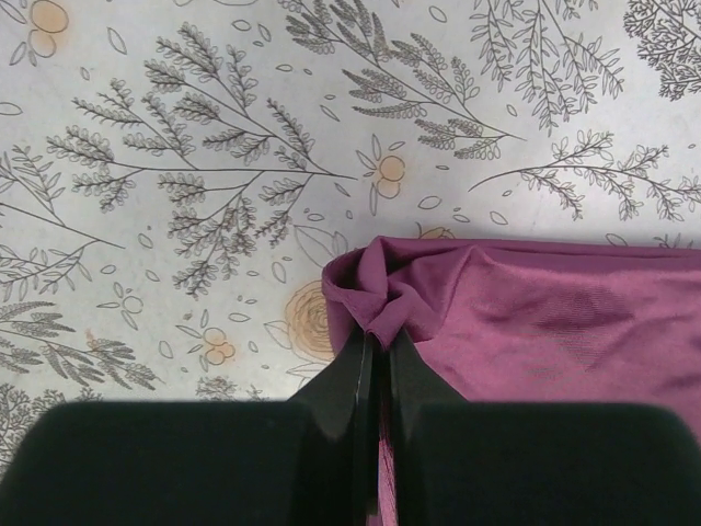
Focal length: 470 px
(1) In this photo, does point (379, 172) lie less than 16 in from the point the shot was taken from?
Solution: yes
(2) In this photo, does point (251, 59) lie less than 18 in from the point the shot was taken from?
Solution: yes
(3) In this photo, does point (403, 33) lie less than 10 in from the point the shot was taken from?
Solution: yes
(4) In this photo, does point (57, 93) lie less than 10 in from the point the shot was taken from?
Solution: yes
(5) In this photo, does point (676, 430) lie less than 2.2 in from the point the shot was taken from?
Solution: yes
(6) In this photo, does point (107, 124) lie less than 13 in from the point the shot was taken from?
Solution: yes
